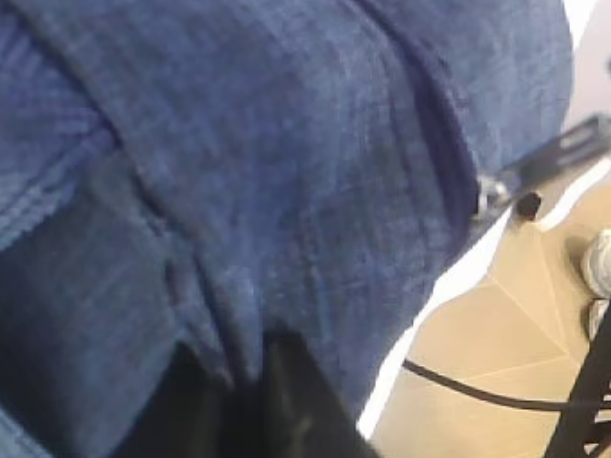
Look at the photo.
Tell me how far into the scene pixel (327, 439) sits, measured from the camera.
approximately 0.091 metres
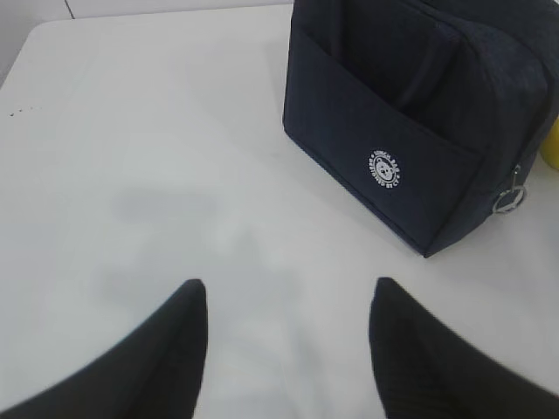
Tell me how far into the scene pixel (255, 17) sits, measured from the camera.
approximately 0.628 metres
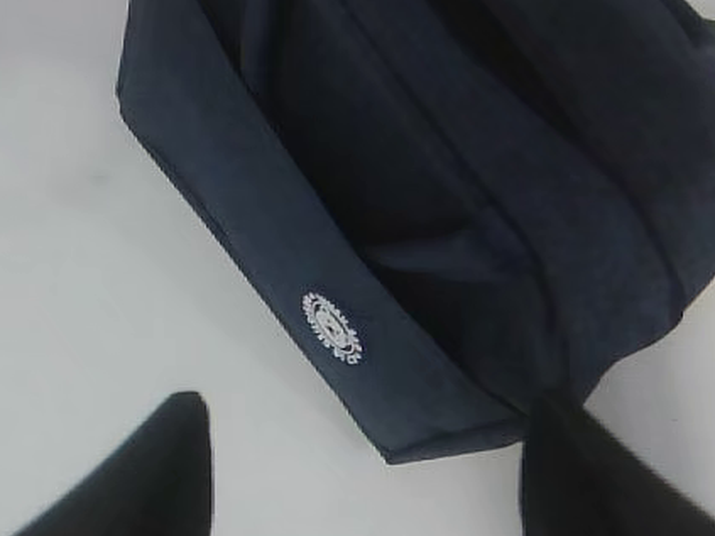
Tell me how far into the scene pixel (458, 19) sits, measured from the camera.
approximately 0.263 metres
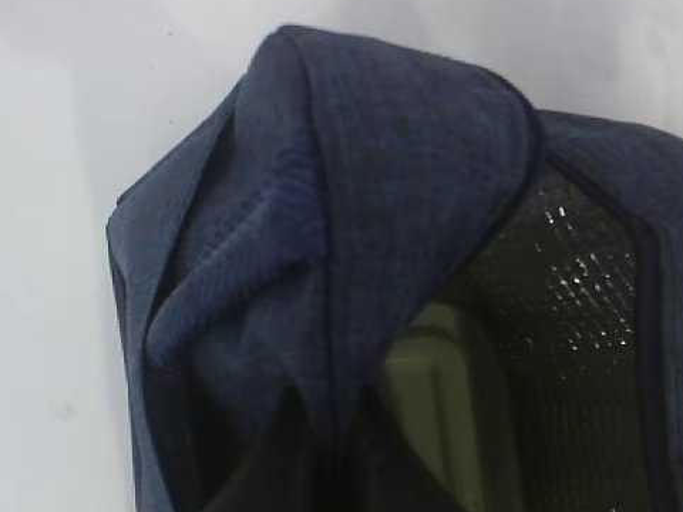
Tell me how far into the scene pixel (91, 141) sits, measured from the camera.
approximately 0.314 metres
